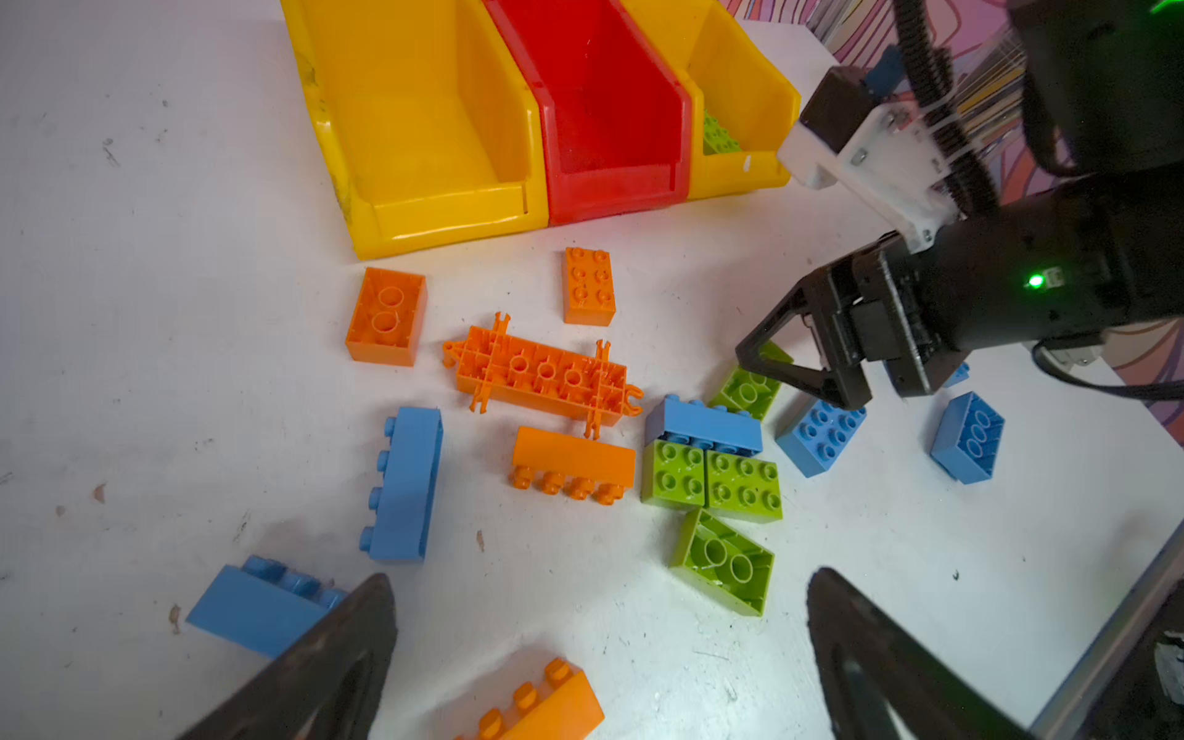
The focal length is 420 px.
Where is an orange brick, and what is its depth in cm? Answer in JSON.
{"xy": [392, 299], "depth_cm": 24.2}
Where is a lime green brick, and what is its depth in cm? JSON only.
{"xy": [717, 561], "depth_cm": 22.5}
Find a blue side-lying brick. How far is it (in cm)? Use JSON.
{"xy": [261, 605], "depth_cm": 15.7}
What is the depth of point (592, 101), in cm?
39.5
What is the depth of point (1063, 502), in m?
0.34
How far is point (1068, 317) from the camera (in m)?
0.16
